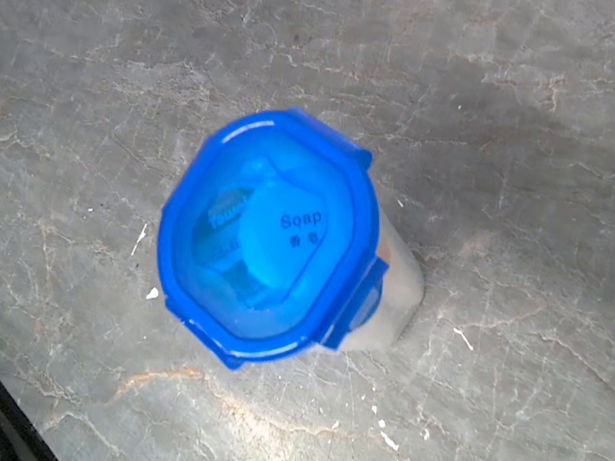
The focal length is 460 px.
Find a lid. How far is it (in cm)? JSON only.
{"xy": [271, 268], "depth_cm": 15.9}
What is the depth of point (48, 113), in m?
0.415
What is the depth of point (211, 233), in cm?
16.8
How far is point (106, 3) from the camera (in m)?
0.421
